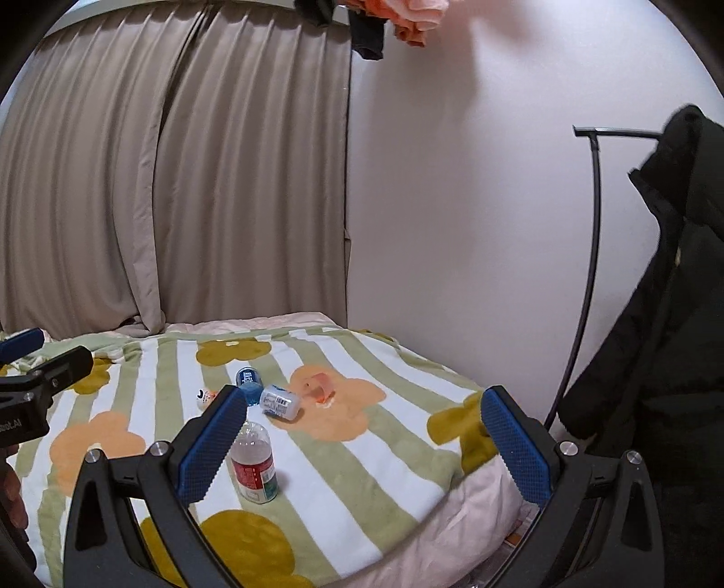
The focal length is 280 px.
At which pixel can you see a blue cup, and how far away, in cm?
[249,387], 56.1 cm

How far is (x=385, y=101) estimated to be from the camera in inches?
39.65

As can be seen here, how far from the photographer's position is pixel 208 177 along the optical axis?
39.26 inches

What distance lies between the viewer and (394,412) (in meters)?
0.56

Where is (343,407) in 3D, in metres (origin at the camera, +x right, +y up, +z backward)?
(-0.042, -0.216, -0.580)

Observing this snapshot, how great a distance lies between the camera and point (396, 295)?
111.7 centimetres

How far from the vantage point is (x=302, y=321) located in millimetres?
1218

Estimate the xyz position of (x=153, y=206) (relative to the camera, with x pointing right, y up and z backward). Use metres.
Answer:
(-0.868, 0.420, -0.851)

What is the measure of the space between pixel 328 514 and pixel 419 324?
2.624 feet

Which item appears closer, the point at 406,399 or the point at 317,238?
the point at 406,399

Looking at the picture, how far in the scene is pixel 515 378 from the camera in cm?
71.0

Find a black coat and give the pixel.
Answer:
(655, 339)

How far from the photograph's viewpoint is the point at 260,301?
1281 millimetres

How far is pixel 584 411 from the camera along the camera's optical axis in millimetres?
404

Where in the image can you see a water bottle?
(254,461)

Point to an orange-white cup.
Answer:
(205, 398)

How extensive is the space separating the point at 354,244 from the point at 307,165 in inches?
18.26

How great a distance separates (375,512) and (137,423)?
1.699 ft

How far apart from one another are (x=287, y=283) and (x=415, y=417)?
1.01 metres

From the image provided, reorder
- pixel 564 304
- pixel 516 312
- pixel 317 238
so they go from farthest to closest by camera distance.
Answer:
pixel 317 238
pixel 516 312
pixel 564 304

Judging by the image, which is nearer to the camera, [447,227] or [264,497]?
[264,497]

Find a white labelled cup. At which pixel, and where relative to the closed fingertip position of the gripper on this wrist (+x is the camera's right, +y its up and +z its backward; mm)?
(280, 401), offset (-168, -151, -394)
